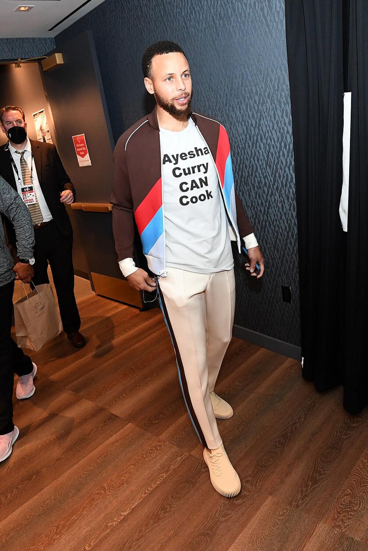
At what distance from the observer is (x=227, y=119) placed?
7.86 feet

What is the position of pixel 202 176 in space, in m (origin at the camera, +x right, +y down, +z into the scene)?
(0.07, -0.37, 1.61)

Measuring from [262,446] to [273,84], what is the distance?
173 cm

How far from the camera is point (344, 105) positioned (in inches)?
67.9

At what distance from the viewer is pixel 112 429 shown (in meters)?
2.20

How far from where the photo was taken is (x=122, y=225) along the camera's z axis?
172 centimetres

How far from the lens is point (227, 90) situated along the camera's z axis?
7.64ft

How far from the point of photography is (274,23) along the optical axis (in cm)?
199

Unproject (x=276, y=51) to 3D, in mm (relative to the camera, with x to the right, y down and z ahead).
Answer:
(440, -1064, 2027)

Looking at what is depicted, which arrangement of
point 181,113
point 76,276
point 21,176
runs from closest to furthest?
1. point 181,113
2. point 21,176
3. point 76,276

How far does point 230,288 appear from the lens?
178 centimetres

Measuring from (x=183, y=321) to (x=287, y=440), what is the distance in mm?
789

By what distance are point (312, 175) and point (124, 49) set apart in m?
1.73

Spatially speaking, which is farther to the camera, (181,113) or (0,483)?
(0,483)

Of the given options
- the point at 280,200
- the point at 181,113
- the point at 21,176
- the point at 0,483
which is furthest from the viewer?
the point at 21,176

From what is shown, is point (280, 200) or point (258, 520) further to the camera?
point (280, 200)

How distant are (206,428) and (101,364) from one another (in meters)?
1.26

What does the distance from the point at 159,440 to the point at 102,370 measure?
0.82 meters

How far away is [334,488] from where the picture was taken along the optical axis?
1.66 meters

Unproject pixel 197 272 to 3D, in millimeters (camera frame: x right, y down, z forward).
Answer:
(54, -11, 1651)

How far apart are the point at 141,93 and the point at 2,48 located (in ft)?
3.94

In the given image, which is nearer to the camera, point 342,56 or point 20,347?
point 342,56

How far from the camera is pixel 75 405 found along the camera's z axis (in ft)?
8.04
